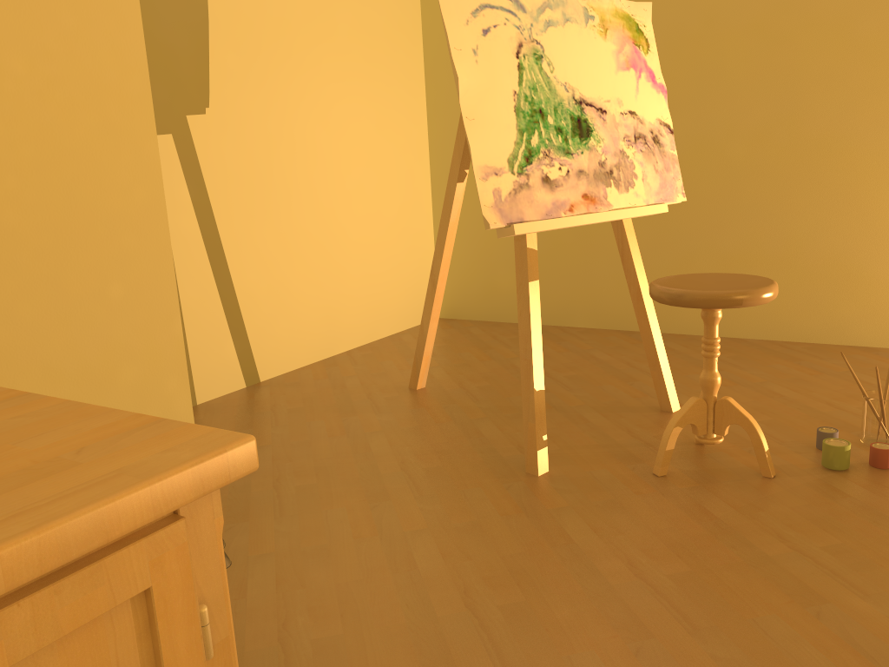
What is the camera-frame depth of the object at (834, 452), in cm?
222.1
